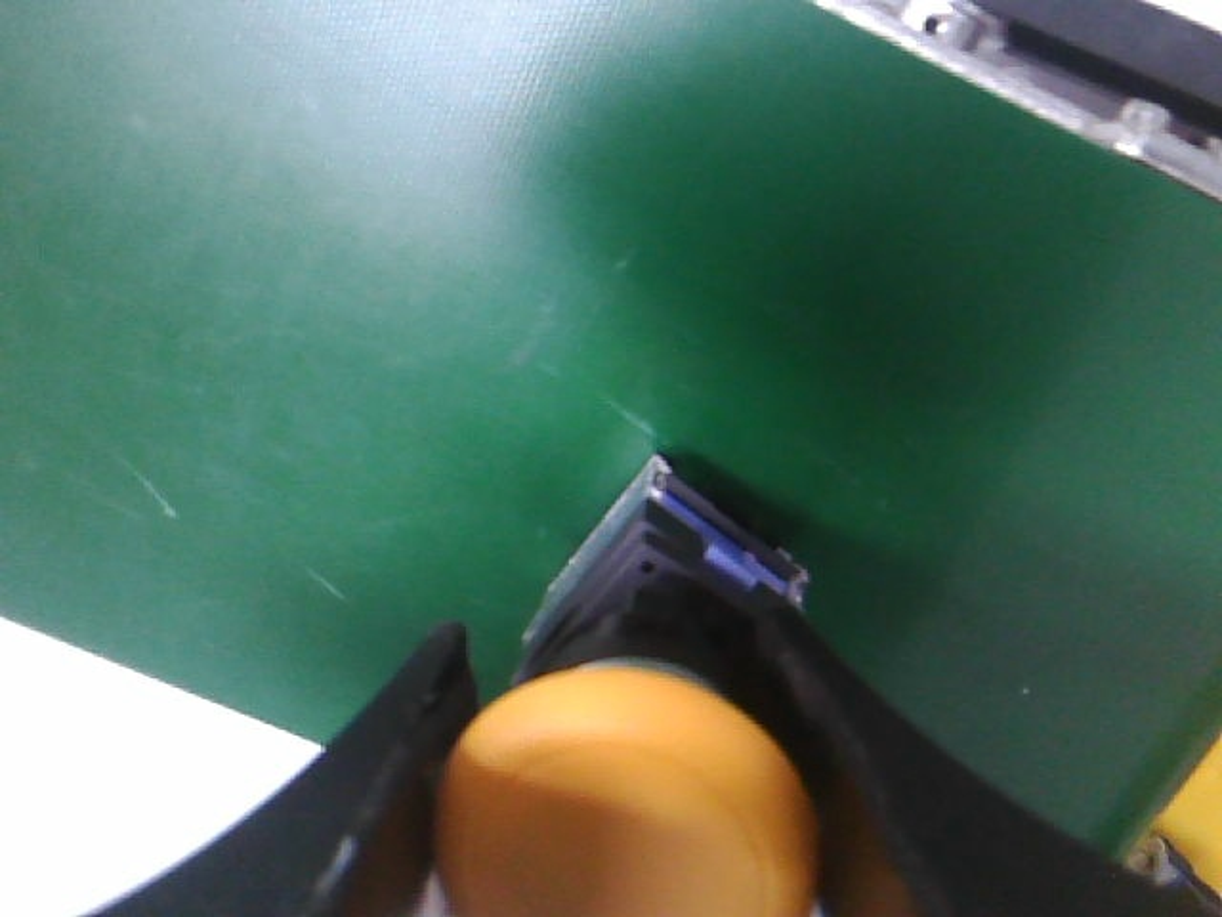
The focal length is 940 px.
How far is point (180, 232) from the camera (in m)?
0.15
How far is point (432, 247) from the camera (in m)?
0.15
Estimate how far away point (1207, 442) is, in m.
0.15
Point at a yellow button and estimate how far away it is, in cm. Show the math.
Pixel: (613, 791)
Endpoints: (442, 791), (804, 791)
Size in pixels = 804 - 442 = 362 px
Actual size ≈ 3.3 cm
Distance from the camera = focal length · actual size / size in pixels = 940 · 3.3 / 362 = 8.6 cm
